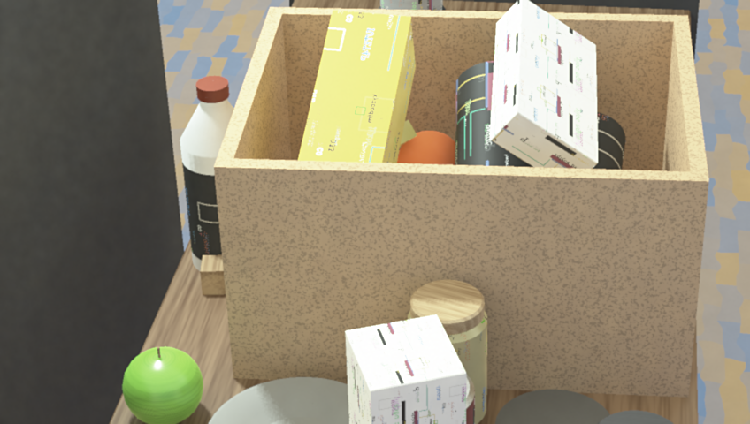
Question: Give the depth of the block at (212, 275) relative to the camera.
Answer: 1.58 metres

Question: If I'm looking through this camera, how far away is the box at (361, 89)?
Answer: 1.45 metres

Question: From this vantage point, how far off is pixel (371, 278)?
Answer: 1.41 metres

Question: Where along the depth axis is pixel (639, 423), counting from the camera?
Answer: 1.25 metres

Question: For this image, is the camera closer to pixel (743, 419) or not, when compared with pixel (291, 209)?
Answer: no

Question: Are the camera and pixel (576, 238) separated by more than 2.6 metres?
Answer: no

